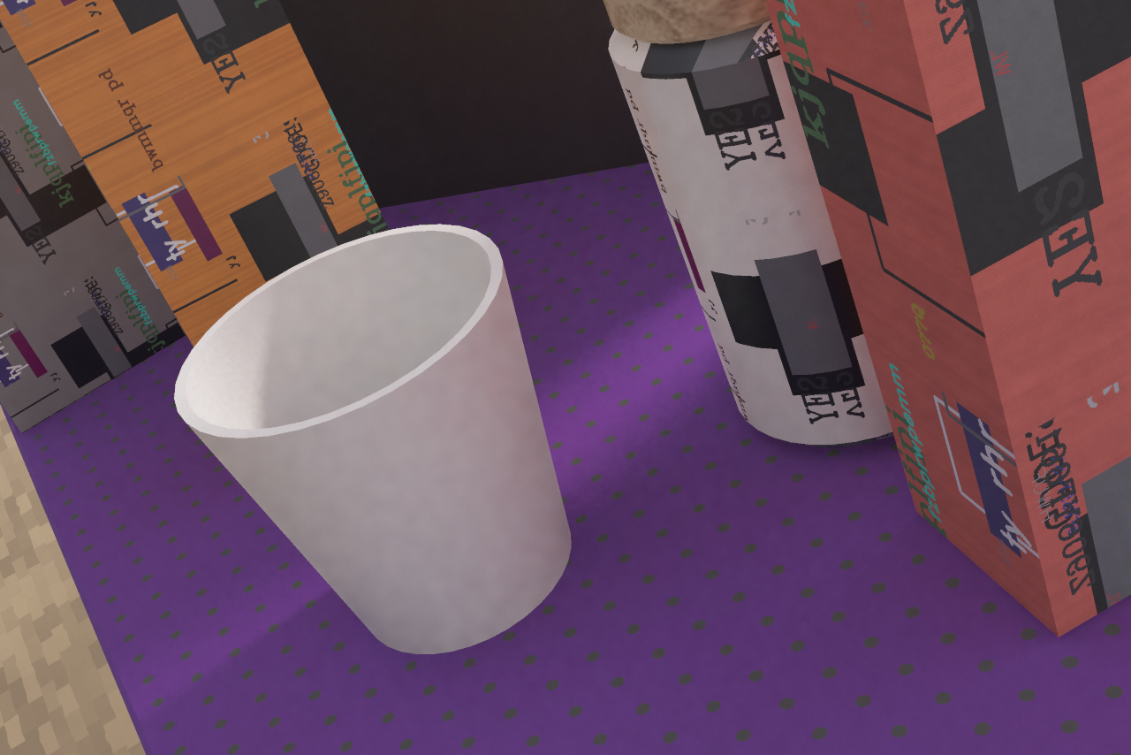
Operator: I'd like the distance from the camera to point x=930, y=161.
Robot: Approx. 26 cm
Operator: Depth estimate for the cup at x=405, y=461, please.
Robot: Approx. 34 cm
Operator: Check whether the distance from the camera to point x=202, y=326 is below 63 cm. Write 1 for yes and 0 for no.
Robot: 1
Operator: Please tell me the depth of point x=0, y=413 as seen from the camera.
Robot: Approx. 212 cm
Operator: Report the depth value at point x=522, y=556.
Robot: Approx. 37 cm
